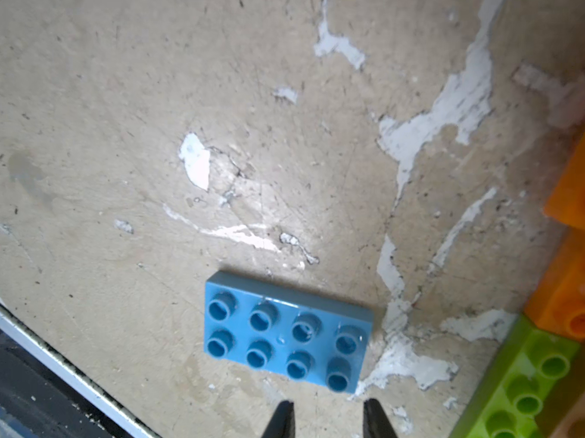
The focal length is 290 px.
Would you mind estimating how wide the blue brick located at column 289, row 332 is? 3.2 cm.
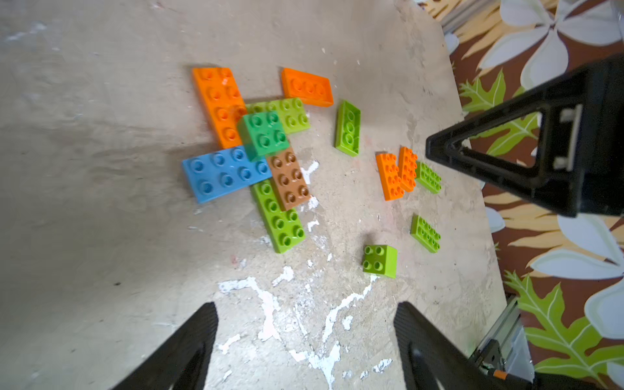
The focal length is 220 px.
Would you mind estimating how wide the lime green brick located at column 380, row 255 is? 3.7 cm.
